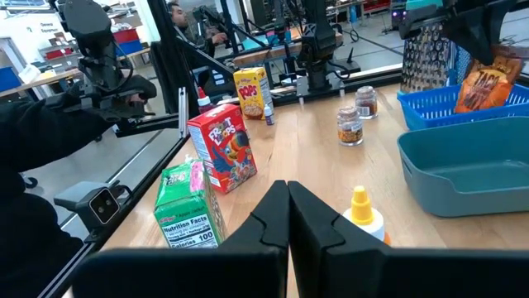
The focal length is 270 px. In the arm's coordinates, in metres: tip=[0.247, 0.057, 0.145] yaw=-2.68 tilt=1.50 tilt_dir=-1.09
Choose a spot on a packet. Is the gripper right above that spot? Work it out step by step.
Packet: at (488, 85)
Where the gripper would land: below the picture
Gap right in the picture ≈ 0.286 m
Gap up in the picture ≈ 0.278 m
Picture right, in the arm's axes = (cos(yaw), sin(yaw)) = (cos(-2.68), sin(-2.68)) = (-0.895, -0.445)
Picture up, in the arm's axes = (-sin(yaw), cos(yaw)) = (0.445, -0.895)
Move = gap right × picture right + gap up × picture up = 0.286 × (-0.895, -0.445) + 0.278 × (0.445, -0.895) = (-0.132, -0.376) m
Target = tip + move = (0.247, 0.057) + (-0.132, -0.376) = (0.115, -0.319) m
Distance to move = √((-0.132)² + (-0.376)²) = 0.398 m
Lined up (within 0.02 m)? 0.398 ≥ 0.02, so no
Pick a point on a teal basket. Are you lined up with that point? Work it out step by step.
Teal basket: at (465, 160)
Where the gripper would land: below the picture
Gap right in the picture ≈ 0.213 m
Gap up in the picture ≈ 0.208 m
Picture right, in the arm's axes = (cos(yaw), sin(yaw)) = (cos(-2.68), sin(-2.68)) = (-0.895, -0.445)
Picture up, in the arm's axes = (-sin(yaw), cos(yaw)) = (0.445, -0.895)
Move = gap right × picture right + gap up × picture up = 0.213 × (-0.895, -0.445) + 0.208 × (0.445, -0.895) = (-0.098, -0.281) m
Target = tip + move = (0.247, 0.057) + (-0.098, -0.281) = (0.149, -0.224) m
Distance to move = √((-0.098)² + (-0.281)²) = 0.298 m
Lined up (within 0.02 m)? 0.298 ≥ 0.02, so no
